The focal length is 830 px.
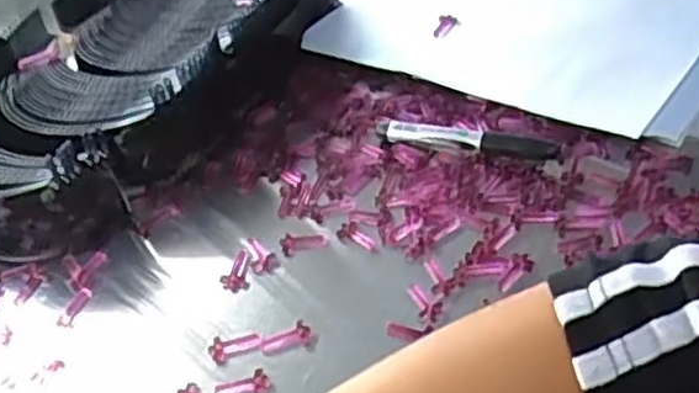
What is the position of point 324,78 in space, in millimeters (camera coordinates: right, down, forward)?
(-18, -96, 688)

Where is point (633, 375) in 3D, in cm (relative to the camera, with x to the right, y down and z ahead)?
(9.0, 5.7, 25.1)

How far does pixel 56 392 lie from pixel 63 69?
0.874ft

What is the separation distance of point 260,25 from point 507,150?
0.226 m

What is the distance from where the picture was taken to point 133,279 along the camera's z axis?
0.614m

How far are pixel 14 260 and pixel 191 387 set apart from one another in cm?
18.3

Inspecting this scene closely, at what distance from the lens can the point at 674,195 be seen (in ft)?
1.703

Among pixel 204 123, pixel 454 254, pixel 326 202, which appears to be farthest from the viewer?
pixel 204 123

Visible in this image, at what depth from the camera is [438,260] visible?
20.30 inches

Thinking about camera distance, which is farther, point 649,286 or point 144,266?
point 144,266

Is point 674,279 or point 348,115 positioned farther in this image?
point 348,115

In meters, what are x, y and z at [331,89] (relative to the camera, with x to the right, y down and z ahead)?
(-0.013, -0.085, 0.676)

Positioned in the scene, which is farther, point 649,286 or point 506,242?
point 506,242

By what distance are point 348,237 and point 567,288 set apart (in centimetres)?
29.5

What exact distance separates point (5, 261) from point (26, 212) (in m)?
0.038

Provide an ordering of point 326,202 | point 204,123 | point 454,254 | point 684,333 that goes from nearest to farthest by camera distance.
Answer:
point 684,333, point 454,254, point 326,202, point 204,123

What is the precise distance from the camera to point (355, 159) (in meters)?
0.601

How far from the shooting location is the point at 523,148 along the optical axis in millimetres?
562

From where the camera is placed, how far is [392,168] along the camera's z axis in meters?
0.587

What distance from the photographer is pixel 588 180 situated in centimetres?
54.4

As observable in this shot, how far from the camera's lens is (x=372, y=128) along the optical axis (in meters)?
0.623

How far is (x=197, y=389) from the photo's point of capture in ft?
1.553
